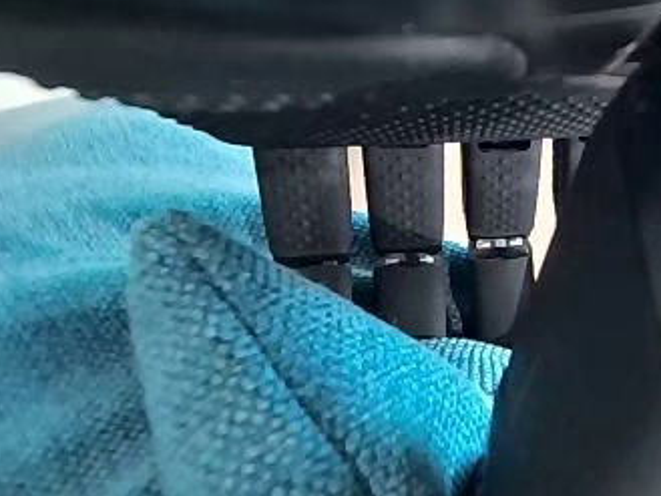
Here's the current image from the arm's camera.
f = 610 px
How far is the point at (408,167) from the point at (613,470)?
Options: 1.9 inches | 2.9 inches

2.9 inches

So how far away from us is the point at (631,75) in this picture?
Options: 4.3 inches | 2.5 inches

2.5 inches

am i right that the point at (619,113) is further from camera than the point at (487,274)
Options: Yes | No

No

